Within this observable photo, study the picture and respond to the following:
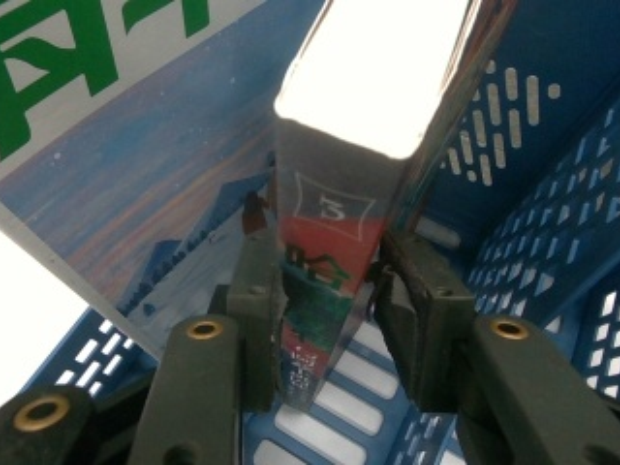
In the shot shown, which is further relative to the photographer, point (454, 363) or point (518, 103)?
point (518, 103)

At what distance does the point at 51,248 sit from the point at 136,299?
60 millimetres

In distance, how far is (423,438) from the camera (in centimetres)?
20.3

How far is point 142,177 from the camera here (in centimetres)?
14.3

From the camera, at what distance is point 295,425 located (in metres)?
0.254

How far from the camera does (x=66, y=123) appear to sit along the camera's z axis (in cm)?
10.8

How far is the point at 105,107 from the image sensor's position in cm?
11.6

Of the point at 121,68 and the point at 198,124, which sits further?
the point at 198,124

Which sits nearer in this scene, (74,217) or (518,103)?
(74,217)

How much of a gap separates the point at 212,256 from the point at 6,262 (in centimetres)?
18.3

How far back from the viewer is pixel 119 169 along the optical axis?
0.132 metres

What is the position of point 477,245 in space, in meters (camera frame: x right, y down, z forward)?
(0.120, 0.009, 0.307)

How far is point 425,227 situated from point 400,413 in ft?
0.440

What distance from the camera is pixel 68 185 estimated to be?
0.119 meters

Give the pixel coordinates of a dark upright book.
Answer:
[332, 241]

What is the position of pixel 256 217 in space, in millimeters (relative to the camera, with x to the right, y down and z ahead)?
(-29, -8, 229)

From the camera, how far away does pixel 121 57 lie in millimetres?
111

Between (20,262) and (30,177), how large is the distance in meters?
0.229
